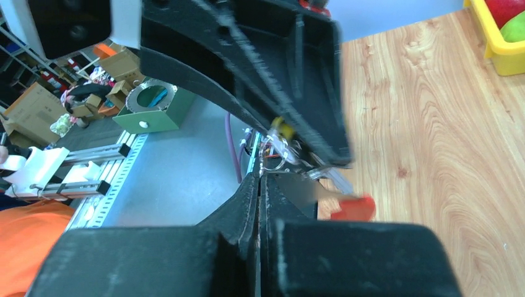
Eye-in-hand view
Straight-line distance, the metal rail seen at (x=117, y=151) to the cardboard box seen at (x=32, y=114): 346 cm.
